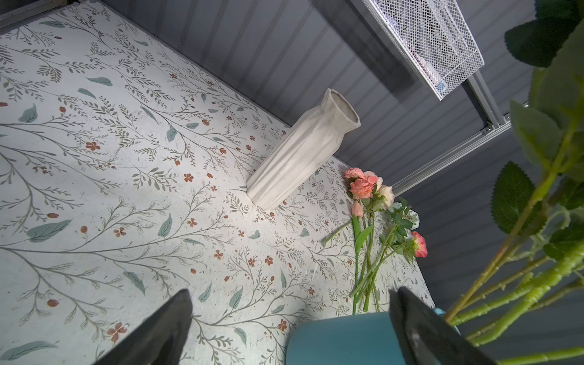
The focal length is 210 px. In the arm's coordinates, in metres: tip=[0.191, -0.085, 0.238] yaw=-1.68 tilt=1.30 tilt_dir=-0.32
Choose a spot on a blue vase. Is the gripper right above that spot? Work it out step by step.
Blue vase: pixel (335, 341)
Spot straight below the gripper: (165, 356)
Error right in the image ≈ 0.166 m
Error up in the image ≈ 0.013 m
Image right, in the arm's axes = (cos(yaw), sin(yaw)) = (cos(-1.68), sin(-1.68)) = (-0.109, -0.994)
Image up, in the arm's axes = (-sin(yaw), cos(yaw)) = (0.994, -0.109)
Move = error right × image right + error up × image up = 0.166 × (-0.109, -0.994) + 0.013 × (0.994, -0.109) = (-0.005, -0.166) m
Goal = tip + move = (0.191, -0.085) + (-0.005, -0.166) = (0.186, -0.251) m
Length of the move = √((-0.005)² + (-0.166)²) = 0.166 m
Lined up (within 0.02 m)? 0.166 ≥ 0.02, so no
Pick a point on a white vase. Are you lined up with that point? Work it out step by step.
White vase: pixel (313, 140)
Spot straight below the gripper: (165, 356)
Error right in the image ≈ 0.077 m
Error up in the image ≈ 0.231 m
Image right, in the arm's axes = (cos(yaw), sin(yaw)) = (cos(-1.68), sin(-1.68)) = (-0.109, -0.994)
Image up, in the arm's axes = (-sin(yaw), cos(yaw)) = (0.994, -0.109)
Move = error right × image right + error up × image up = 0.077 × (-0.109, -0.994) + 0.231 × (0.994, -0.109) = (0.221, -0.102) m
Goal = tip + move = (0.191, -0.085) + (0.221, -0.102) = (0.412, -0.187) m
Length of the move = √(0.221² + (-0.102)²) = 0.243 m
Lined up (within 0.02 m)? 0.243 ≥ 0.02, so no
